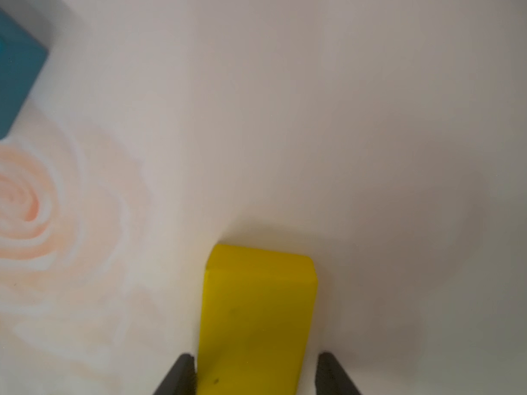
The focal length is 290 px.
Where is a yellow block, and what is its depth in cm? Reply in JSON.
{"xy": [261, 286], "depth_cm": 7.6}
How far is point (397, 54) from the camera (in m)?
0.076
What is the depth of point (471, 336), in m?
0.097
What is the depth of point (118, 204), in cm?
9.0
